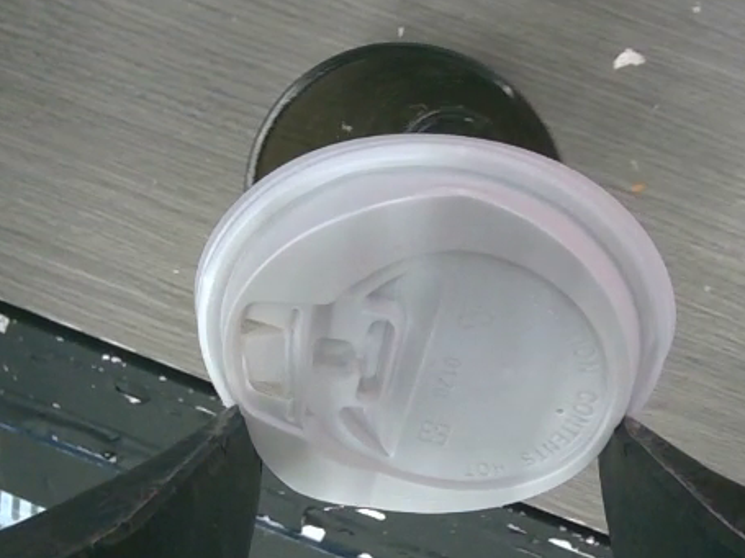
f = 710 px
- Let's figure out how wide the white lid located at column 437, row 308 is. Roughly is fine.
- 9 centimeters
- Depth of the white lid located at column 437, row 308 from the viewer? Roughly is fine.
- 12 centimeters
